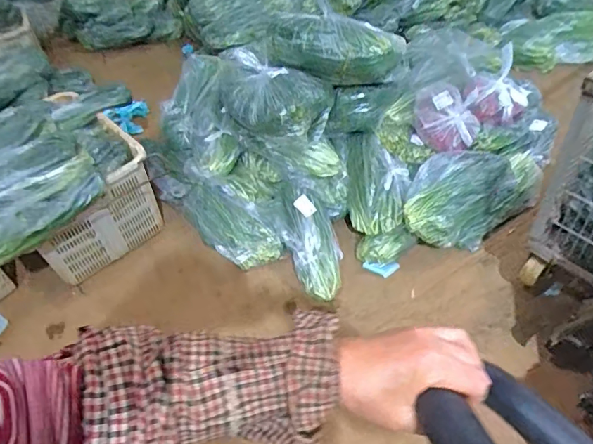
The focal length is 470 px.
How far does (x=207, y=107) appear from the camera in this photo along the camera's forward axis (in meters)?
2.117

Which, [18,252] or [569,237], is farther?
[18,252]

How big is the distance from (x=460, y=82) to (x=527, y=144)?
0.404m

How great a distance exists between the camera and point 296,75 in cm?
180.4

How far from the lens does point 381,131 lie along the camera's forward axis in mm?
1822

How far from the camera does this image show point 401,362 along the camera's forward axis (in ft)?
1.052

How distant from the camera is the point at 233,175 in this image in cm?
197.6

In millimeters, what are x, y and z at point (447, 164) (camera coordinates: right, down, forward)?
(523, -202, 1646)

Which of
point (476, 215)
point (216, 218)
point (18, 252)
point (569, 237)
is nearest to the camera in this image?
point (569, 237)

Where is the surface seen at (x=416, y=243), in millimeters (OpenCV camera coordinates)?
(413, 74, 1639)

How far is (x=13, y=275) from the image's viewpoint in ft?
5.632

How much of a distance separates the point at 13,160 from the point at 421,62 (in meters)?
1.556

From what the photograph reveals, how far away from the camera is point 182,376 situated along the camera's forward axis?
0.306 metres

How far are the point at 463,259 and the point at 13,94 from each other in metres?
2.382

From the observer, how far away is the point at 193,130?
2.054 m

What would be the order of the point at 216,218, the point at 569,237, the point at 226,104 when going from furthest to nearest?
the point at 226,104
the point at 216,218
the point at 569,237

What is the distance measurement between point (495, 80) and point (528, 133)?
0.244 meters

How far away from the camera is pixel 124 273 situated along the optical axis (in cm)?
183.9

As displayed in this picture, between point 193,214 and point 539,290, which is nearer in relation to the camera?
point 539,290

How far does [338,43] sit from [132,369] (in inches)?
60.40

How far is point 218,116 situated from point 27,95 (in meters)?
1.110

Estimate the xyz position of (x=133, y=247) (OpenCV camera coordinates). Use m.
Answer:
(-0.639, 0.100, 1.856)

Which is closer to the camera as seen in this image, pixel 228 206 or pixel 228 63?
pixel 228 206
